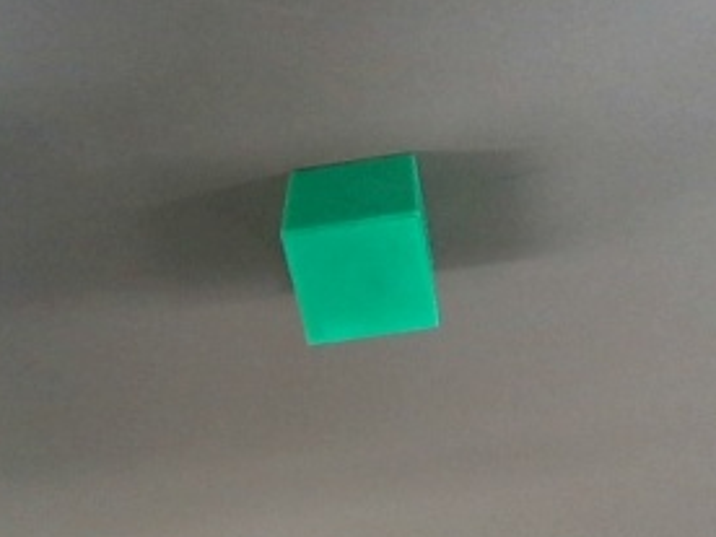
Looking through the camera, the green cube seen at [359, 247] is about 9.8in away.
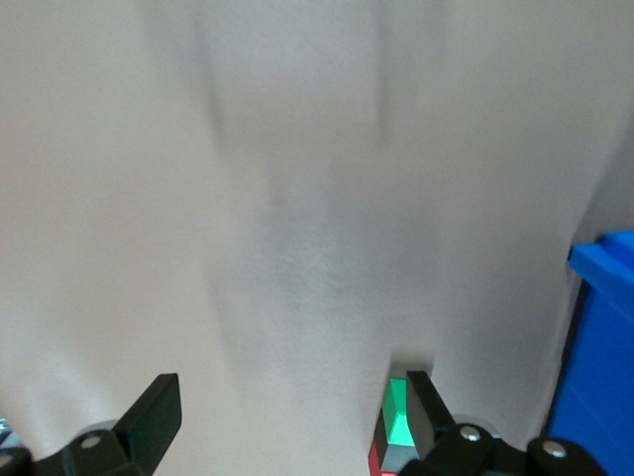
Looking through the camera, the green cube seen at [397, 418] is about 11.4in away.
